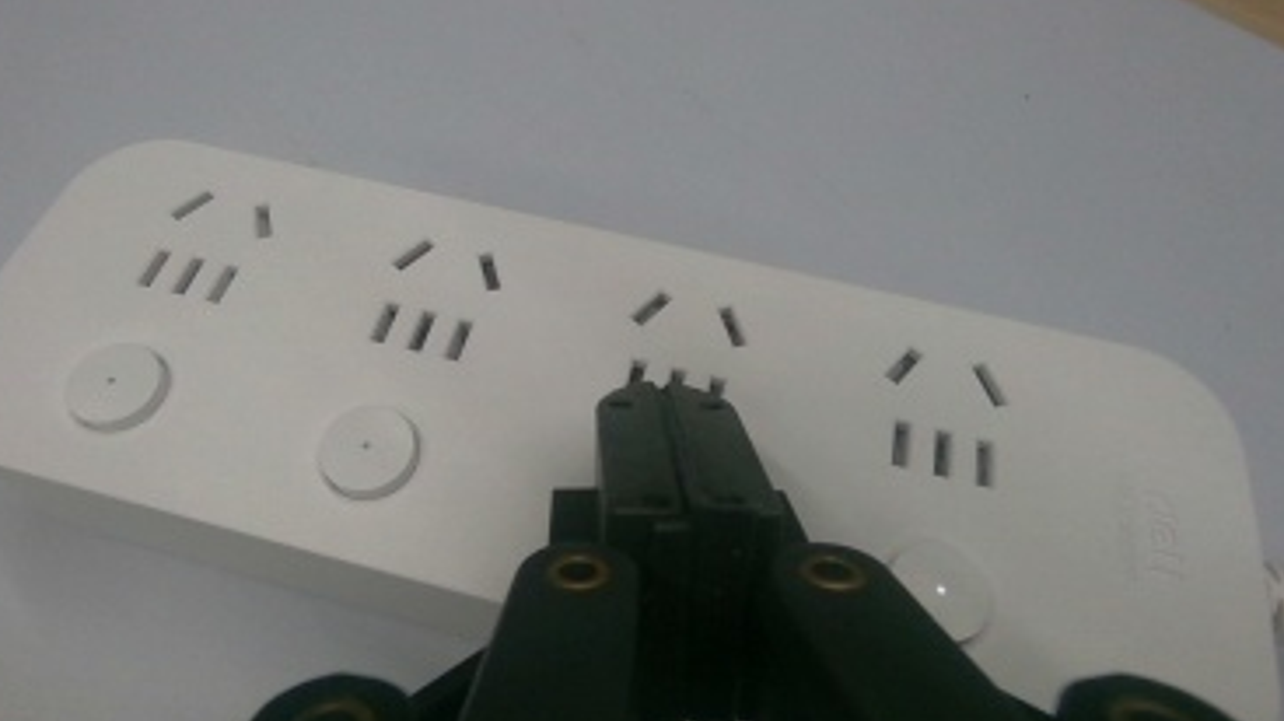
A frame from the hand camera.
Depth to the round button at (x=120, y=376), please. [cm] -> Roughly 11.8 cm.
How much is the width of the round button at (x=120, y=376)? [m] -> Roughly 0.015 m.
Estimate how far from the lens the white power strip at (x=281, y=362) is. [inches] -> Roughly 4.8 in.
